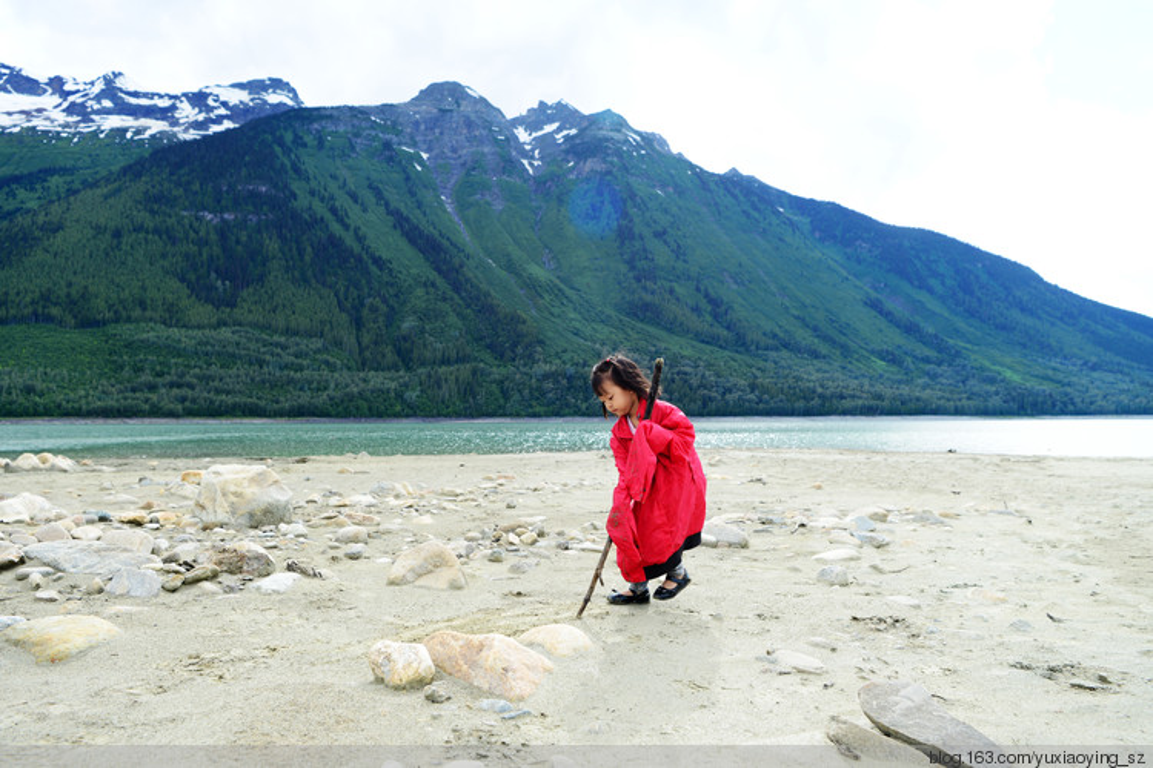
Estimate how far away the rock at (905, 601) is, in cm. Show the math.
Opposite edges: (885, 598), (921, 603)
Actual size ~ 34.0 cm
Apparent size = sqrt((921 - 885)**2 + (603 - 598)**2) = 36 px
Focal length ~ 570 px
Depth = focal length * actual size / apparent size = 570 * 34.0 / 36 = 538.3 cm
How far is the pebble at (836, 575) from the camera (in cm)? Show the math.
Opposite edges: (816, 576), (852, 578)
Actual size ~ 38.9 cm
Apparent size = sqrt((852 - 816)**2 + (578 - 576)**2) = 36 px
Depth = focal length * actual size / apparent size = 570 * 38.9 / 36 = 615.9 cm
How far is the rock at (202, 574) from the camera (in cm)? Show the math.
Opposite edges: (184, 577), (219, 569)
Actual size ~ 34.7 cm
Apparent size = sqrt((219 - 184)**2 + (577 - 569)**2) = 36 px
Depth = focal length * actual size / apparent size = 570 * 34.7 / 36 = 549.4 cm
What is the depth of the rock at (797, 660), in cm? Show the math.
Opposite edges: (770, 657), (825, 666)
Actual size ~ 37.8 cm
Apparent size = sqrt((825 - 770)**2 + (666 - 657)**2) = 56 px
Depth = focal length * actual size / apparent size = 570 * 37.8 / 56 = 384.8 cm
